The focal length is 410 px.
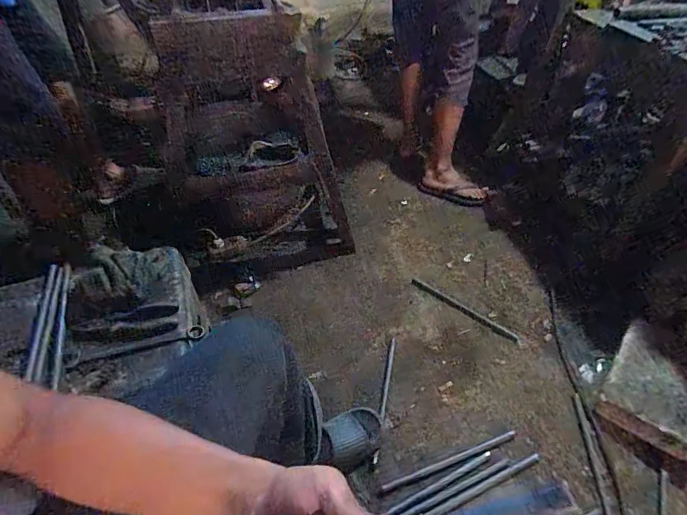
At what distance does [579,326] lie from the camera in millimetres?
1171

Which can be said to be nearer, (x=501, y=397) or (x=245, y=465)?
(x=245, y=465)

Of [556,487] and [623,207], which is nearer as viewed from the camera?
[556,487]

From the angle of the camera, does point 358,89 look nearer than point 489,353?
No

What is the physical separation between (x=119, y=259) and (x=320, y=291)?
0.634 m

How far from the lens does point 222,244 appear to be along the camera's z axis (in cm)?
131.1

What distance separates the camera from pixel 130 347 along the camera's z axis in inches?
26.41

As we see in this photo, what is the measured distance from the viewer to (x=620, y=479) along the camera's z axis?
35.17 inches

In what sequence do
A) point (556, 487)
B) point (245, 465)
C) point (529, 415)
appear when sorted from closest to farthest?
point (245, 465) < point (556, 487) < point (529, 415)

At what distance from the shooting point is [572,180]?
1331 millimetres

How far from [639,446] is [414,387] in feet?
1.712

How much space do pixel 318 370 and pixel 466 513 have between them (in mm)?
452

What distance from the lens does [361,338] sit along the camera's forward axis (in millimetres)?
1141

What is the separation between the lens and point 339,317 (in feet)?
3.916

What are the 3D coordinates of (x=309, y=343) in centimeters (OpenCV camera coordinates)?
(-9.2, 23.2, 111.0)

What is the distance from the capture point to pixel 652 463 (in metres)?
0.915

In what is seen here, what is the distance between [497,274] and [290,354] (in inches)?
33.45

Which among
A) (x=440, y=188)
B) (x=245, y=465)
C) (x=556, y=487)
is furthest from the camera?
(x=440, y=188)

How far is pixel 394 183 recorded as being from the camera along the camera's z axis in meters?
1.621

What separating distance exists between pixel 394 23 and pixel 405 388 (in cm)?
174.1

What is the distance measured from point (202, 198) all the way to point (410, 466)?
98.4cm

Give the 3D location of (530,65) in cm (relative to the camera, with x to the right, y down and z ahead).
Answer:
(64.2, -65.8, 140.5)

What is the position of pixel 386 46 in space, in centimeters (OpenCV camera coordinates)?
(22.7, -111.7, 216.4)
